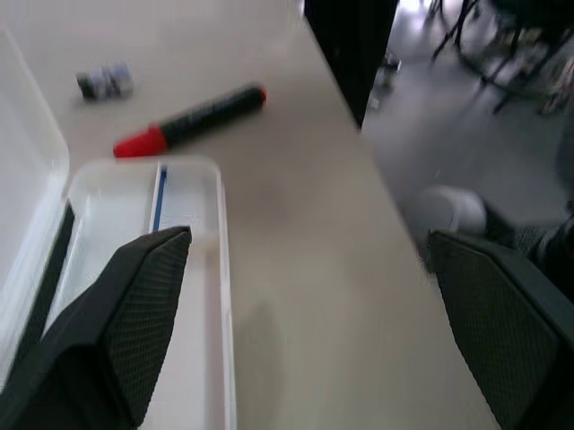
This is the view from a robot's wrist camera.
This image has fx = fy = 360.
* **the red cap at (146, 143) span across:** 1.6 cm
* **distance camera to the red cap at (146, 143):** 24.3 cm
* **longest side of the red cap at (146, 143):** 3.2 cm
